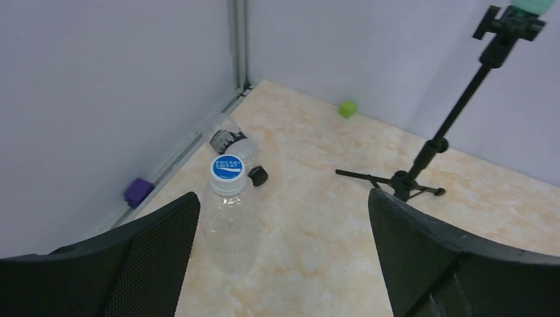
depth from camera for pixel <72, 204>
(Unit: millimetres) Roughly is fine. Answer: 389
I want to know how far pixel <410, 53> is from the camera. (Unit: millimetres) Roughly is fine. Answer: 490
How far off is pixel <72, 204> from pixel <149, 107> (millimetres)? Roughly is fine. Answer: 176
